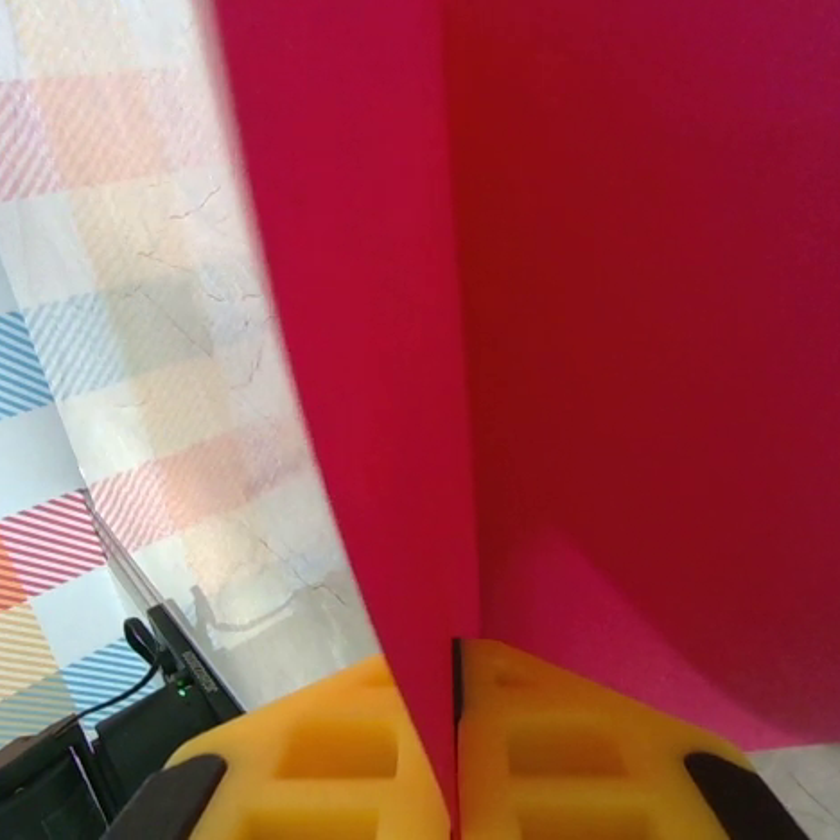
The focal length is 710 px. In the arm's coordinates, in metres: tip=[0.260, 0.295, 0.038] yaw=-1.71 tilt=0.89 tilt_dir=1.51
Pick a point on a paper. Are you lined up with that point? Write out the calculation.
Paper: at (684, 338)
Where the gripper would land if it went straight down: (581, 590)
Gap right in the image: about 0.010 m
Gap up in the image: about 0.045 m
Image right, in the arm's axes = (cos(yaw), sin(yaw)) = (cos(-1.71), sin(-1.71)) = (-0.139, -0.990)
Image up, in the arm's axes = (-sin(yaw), cos(yaw)) = (0.990, -0.139)
Move = gap right * image right + gap up * image up = 0.010 * (-0.139, -0.990) + 0.045 * (0.990, -0.139) = (0.043, -0.016) m
Goal = tip + move = (0.260, 0.295) + (0.043, -0.016) = (0.303, 0.279) m
Distance to move = sqrt(0.043^2 + (-0.016)^2) = 0.046 m
Lined up (within 0.02 m)? 0.046 >= 0.02, so no
